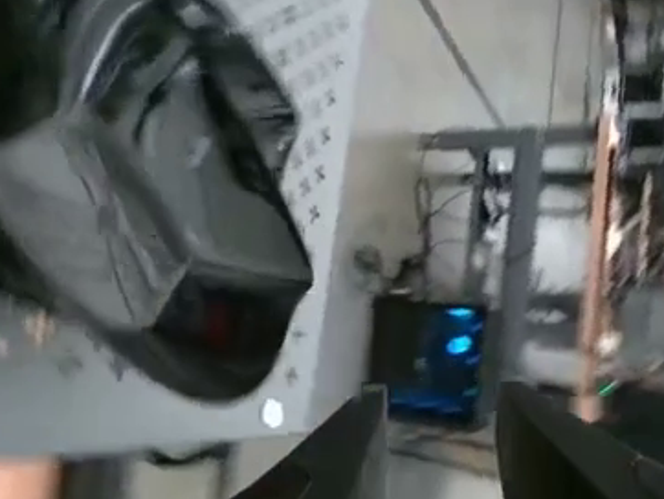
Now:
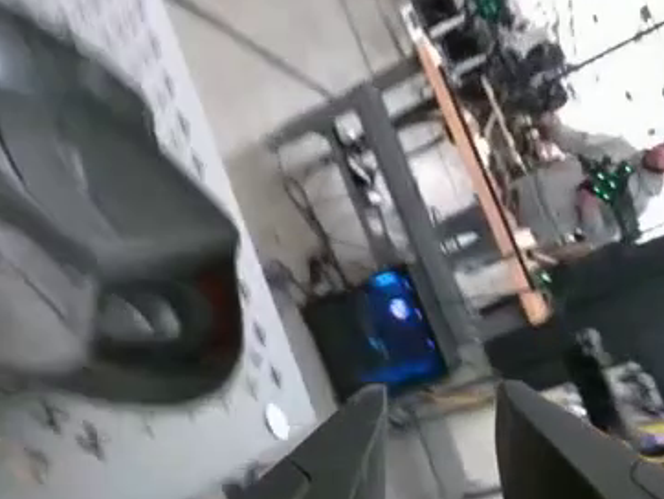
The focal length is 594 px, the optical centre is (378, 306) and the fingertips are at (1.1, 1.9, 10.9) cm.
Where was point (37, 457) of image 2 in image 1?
[73, 361]
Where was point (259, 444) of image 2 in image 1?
[251, 430]
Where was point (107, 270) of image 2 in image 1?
[195, 266]
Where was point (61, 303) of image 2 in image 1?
[151, 275]
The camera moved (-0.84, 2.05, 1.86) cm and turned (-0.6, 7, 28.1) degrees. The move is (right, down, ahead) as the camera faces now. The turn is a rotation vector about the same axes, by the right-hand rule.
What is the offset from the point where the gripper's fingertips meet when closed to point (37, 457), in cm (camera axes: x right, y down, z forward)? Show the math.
In image 1: (73, 361)
Lens distortion: small
Corrected for the turn = (73, 361) rotated by (0.6, -7, -28.1) degrees = (45, 523)
Disparity in y = 523 − 457 = 66 px
Pixels from centre = 523 − 306 = 217 px
Depth = (focal length × move down − pixels from centre × move ahead) / disparity = (594 × 2.05 − 217 × 1.86) / 66 = (1217.7 − 403.62) / 66 = 814.08 / 66 = 12.3 cm
Right of the camera = (x − centre x) × depth / focal length = (37 − 378) × 12.3 / 594 = -7.1 cm
Down from the camera = (y − centre y) × depth / focal length = (457 − 306) × 12.3 / 594 = 3.1 cm
Offset = (right, down, depth) − fingertips = (-7.1, 3.1, 12.3) − (1.1, 1.9, 10.9) = (-8.2, 1.2, 1.4) cm
Would closing now pinch that exact spot? no
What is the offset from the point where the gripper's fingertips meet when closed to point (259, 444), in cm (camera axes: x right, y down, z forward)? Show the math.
In image 1: (251, 430)
Lens distortion: small
Corrected for the turn = (251, 430) rotated by (0.6, -7, -28.1) degrees = (251, 491)
Disparity in y = 491 − 444 = 47 px
Pixels from centre = 491 − 306 = 185 px
Depth = (focal length × move down − pixels from centre × move ahead) / disparity = (594 × 2.05 − 185 × 1.86) / 47 = (1217.7 − 344.1) / 47 = 873.6 / 47 = 18.6 cm
Right of the camera = (x − centre x) × depth / focal length = (259 − 378) × 18.6 / 594 = -3.7 cm
Down from the camera = (y − centre y) × depth / focal length = (444 − 306) × 18.6 / 594 = 4.3 cm
Offset = (right, down, depth) − fingertips = (-3.7, 4.3, 18.6) − (1.1, 1.9, 10.9) = (-4.8, 2.4, 7.7) cm
Would closing now pinch that exact spot? no
